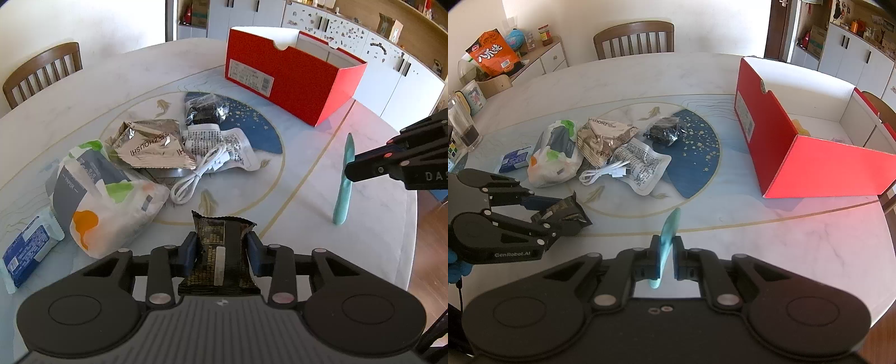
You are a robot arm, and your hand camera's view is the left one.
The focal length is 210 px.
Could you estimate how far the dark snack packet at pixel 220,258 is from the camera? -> around 0.116 metres
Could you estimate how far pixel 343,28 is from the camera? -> around 1.186 metres
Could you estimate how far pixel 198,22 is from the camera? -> around 2.002 metres
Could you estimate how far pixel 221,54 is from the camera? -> around 0.442 metres
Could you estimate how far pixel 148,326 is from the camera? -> around 0.046 metres
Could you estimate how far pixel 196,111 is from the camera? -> around 0.238 metres
